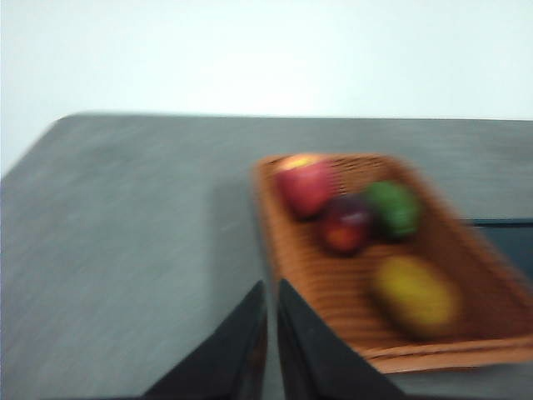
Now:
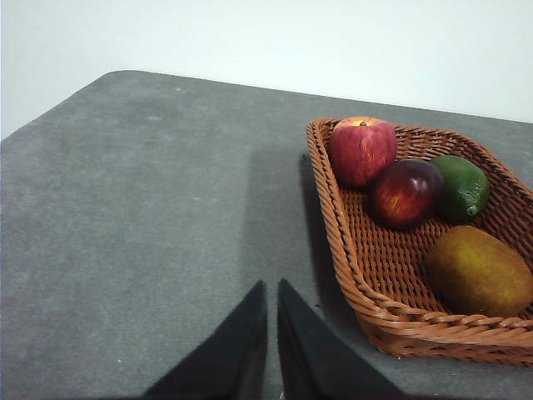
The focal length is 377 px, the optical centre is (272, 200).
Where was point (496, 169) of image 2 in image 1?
[422, 191]
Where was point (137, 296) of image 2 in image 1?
[120, 359]
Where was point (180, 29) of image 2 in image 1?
[124, 70]
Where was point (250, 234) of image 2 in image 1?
[214, 279]
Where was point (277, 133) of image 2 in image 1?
[230, 167]
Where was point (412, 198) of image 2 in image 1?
[352, 231]
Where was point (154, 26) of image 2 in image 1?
[98, 70]
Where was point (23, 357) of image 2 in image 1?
out of view
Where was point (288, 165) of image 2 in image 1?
[243, 200]
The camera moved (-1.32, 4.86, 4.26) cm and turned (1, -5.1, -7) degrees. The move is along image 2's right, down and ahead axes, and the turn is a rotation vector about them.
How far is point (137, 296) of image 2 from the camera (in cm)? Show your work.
Match in image 1: (120, 359)
Lens distortion: small
Without the rotation = (120, 359) rotated by (-1, 5.1, 7) degrees = (139, 344)
Parallax in y = 344 - 296 = 48 px
Pixels from centre = 344 - 200 = 144 px
Depth = (focal length * move down - pixels from centre * move ahead) / parallax = (377 * 4.86 - 144 * 4.26) / 48 = (1832.22 - 613.44) / 48 = 1218.78 / 48 = 25.4 cm
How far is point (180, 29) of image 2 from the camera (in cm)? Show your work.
Match in image 1: (124, 70)
Lens distortion: small
Without the rotation = (124, 70) rotated by (-1, 5.1, 7) degrees = (178, 66)
Parallax in y = 66 - 29 = 37 px
Pixels from centre = 66 - 200 = -134 px
Depth = (focal length * move down - pixels from centre * move ahead) / parallax = (377 * 4.86 - (-134) * 4.26) / 37 = (1832.22 - (-570.84)) / 37 = 2403.06 / 37 = 64.9 cm
